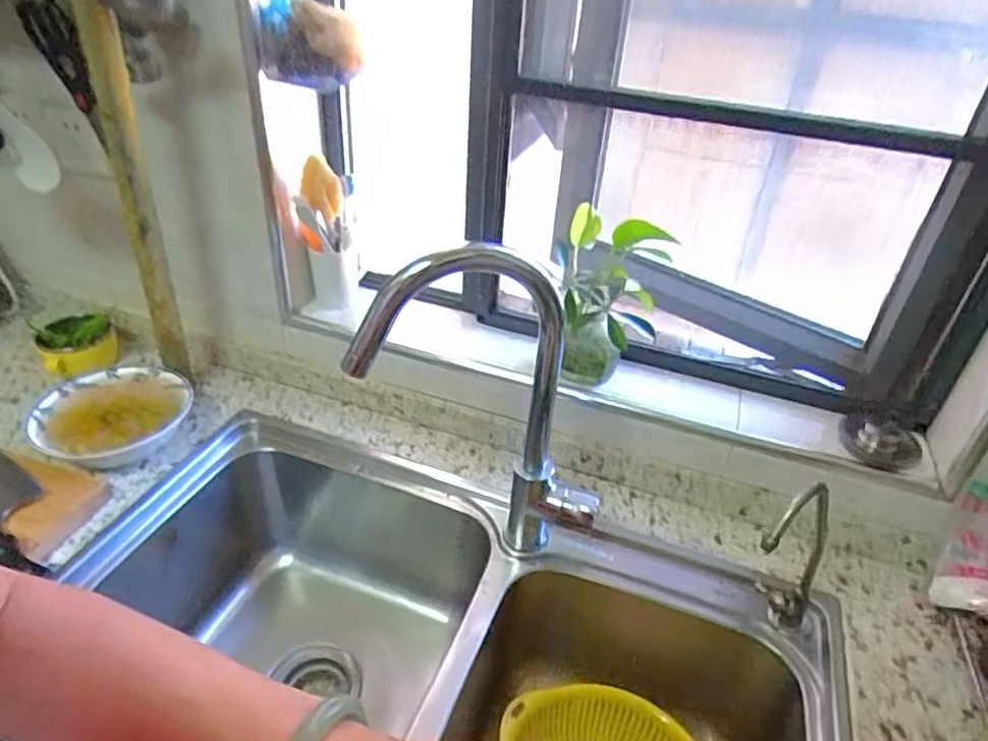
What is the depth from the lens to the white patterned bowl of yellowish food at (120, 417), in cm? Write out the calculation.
Edge pixels: (26, 438), (195, 393)
True size parallel to the image plane ~ 21.8 cm
Apparent size = sqrt((195 - 26)**2 + (438 - 393)**2) = 175 px
Focal length ~ 640 px
Depth = focal length * true size / apparent size = 640 * 21.8 / 175 = 79.7 cm
